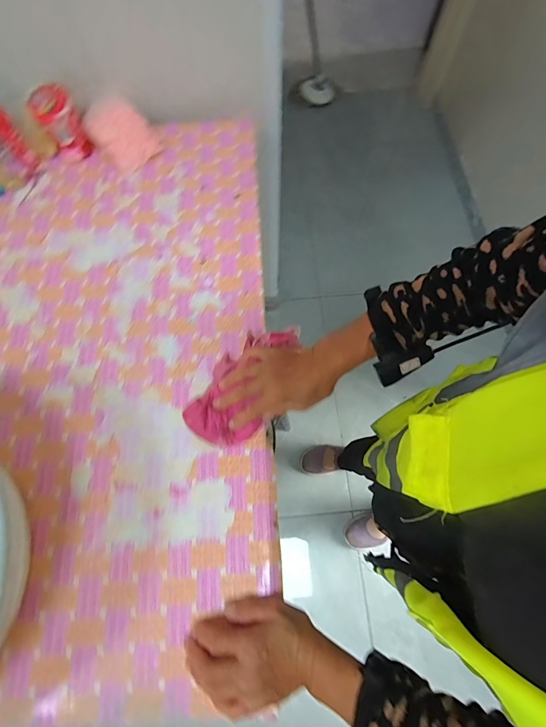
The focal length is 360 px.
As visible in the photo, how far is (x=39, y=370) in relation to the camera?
1.678 ft

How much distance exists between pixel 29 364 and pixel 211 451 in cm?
29.9

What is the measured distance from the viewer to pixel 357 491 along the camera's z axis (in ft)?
3.876

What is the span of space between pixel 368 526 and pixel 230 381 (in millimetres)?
870

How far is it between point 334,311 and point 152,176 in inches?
37.08

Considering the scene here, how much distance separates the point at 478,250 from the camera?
1.105ft

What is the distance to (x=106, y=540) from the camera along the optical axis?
0.438 meters

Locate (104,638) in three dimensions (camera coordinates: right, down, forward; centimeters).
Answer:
(-19.0, 31.1, 40.3)

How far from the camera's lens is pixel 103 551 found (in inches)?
17.06

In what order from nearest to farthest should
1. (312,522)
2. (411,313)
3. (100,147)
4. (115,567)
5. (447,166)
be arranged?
1. (411,313)
2. (115,567)
3. (100,147)
4. (312,522)
5. (447,166)

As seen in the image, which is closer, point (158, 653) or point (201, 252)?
point (158, 653)

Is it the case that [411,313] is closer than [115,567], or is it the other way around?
[411,313]

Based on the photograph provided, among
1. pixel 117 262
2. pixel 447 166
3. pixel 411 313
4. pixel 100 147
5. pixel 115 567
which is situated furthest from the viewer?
pixel 447 166

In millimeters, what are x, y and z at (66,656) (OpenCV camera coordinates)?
(-229, 326, 396)

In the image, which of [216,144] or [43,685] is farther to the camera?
[216,144]

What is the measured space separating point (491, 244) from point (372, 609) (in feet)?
3.731

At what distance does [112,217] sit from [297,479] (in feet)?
3.077

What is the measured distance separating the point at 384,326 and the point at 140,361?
0.340 metres

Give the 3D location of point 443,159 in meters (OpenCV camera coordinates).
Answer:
(0.796, -0.957, 1.667)

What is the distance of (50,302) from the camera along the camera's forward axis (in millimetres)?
552

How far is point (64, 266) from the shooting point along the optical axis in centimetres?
57.4

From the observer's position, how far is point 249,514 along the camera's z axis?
0.443 metres

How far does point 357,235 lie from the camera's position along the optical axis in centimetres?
158.4
